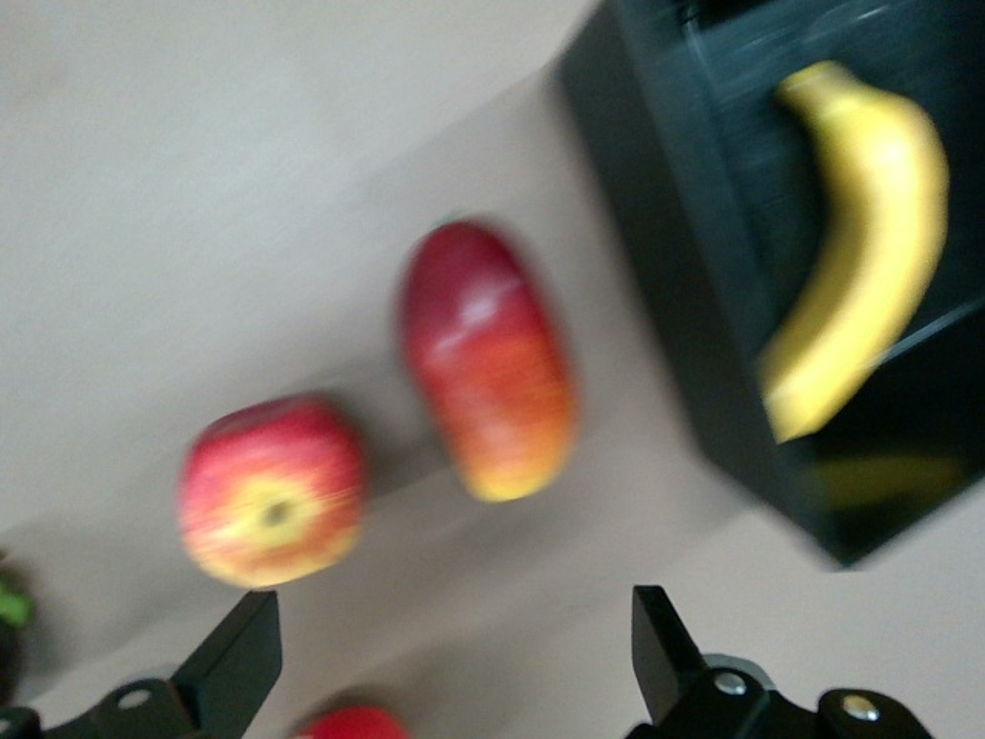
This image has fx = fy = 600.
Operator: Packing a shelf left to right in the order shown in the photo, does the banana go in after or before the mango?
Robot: after
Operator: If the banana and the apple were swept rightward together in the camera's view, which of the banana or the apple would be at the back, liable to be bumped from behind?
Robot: the apple
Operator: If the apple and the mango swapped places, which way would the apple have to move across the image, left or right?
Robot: right
